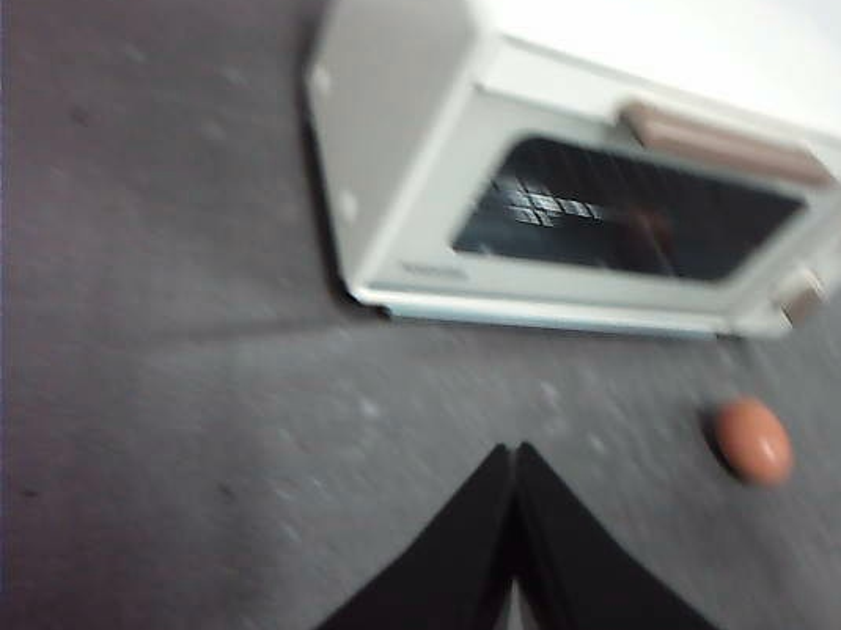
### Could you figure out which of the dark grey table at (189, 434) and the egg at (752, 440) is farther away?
It's the egg.

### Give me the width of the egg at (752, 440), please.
That'd be about 5cm.

